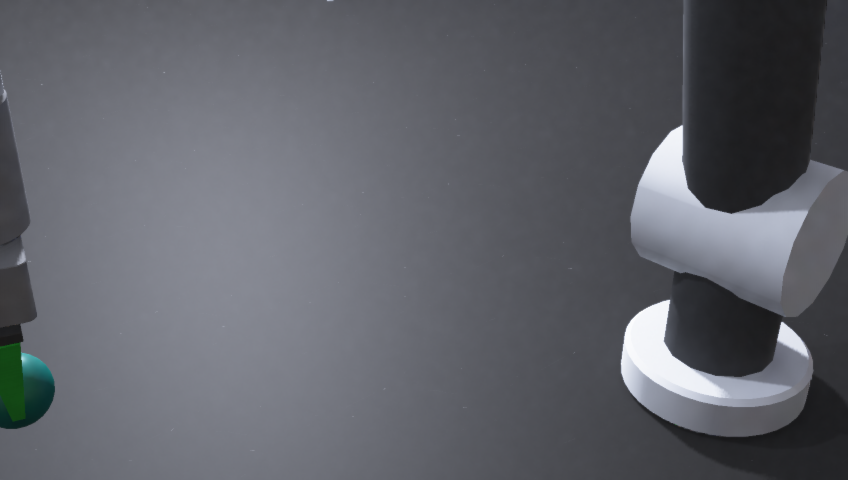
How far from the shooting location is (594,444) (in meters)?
0.700

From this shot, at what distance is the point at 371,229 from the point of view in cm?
97.1

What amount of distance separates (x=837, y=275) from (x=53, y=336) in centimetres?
69.3

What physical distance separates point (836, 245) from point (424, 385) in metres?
0.316

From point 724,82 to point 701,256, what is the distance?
5.23 inches

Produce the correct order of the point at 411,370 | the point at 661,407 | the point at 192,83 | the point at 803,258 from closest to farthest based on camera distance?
the point at 803,258, the point at 661,407, the point at 411,370, the point at 192,83

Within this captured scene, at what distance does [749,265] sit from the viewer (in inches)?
25.19

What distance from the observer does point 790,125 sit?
1.965ft

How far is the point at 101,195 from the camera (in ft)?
3.388

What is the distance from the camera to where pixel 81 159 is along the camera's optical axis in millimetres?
1109

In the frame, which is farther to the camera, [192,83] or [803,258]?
[192,83]

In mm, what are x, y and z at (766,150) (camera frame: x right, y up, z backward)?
(212, 55, -606)

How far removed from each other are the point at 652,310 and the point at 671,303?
5.9cm

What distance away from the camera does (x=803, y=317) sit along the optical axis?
84.0 cm

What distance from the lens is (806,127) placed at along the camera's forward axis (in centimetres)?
61.1

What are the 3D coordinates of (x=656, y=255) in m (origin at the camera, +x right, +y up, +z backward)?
(0.166, -0.011, -0.702)

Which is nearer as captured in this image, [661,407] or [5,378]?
[5,378]

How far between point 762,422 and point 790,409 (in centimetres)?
2.5

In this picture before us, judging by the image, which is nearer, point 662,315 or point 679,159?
point 679,159

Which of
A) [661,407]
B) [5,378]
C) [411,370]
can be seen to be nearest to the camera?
[5,378]

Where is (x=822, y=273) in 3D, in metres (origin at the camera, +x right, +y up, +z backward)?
(0.278, -0.023, -0.684)

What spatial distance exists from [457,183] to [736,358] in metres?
0.428

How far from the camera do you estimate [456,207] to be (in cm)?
101.2
